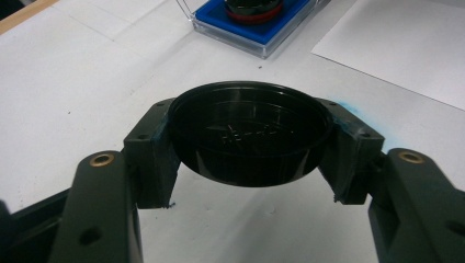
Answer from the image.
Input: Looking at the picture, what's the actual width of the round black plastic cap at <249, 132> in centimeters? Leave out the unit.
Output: 5.7
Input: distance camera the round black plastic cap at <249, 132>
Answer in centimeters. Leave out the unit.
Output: 10.5
